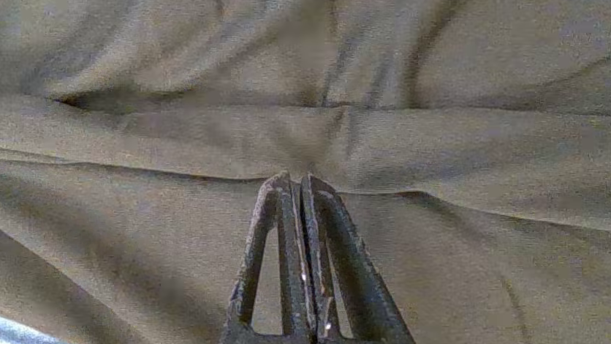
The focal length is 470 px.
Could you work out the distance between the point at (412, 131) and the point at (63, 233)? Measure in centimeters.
13.4 cm

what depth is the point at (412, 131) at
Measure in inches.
5.8 in

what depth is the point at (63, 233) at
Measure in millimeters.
174 mm

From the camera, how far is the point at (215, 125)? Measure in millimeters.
158 mm

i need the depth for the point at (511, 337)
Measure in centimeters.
15.1 cm

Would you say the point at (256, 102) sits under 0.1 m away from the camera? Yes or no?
no

